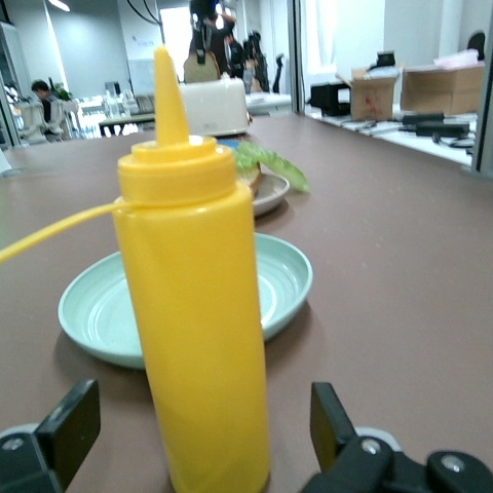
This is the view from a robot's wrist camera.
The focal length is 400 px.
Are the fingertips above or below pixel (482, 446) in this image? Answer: Above.
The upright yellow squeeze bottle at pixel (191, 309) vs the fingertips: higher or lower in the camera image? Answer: Higher.
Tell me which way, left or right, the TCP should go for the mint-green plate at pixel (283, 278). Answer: Right.
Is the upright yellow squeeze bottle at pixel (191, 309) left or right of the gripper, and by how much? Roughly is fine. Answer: Left by 3 mm.
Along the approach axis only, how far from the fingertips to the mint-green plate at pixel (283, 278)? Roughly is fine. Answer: 171 mm.
